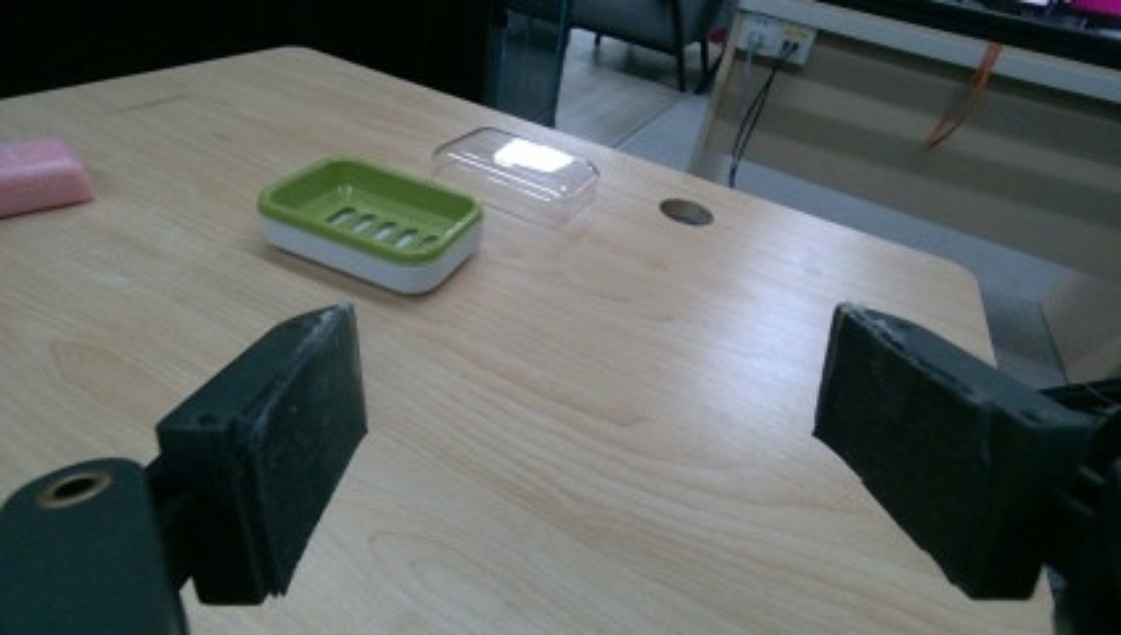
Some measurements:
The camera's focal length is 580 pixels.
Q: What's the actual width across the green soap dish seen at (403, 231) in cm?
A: 13.4
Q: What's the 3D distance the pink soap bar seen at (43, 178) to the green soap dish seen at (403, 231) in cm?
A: 22.9
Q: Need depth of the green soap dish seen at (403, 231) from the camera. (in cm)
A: 39.6
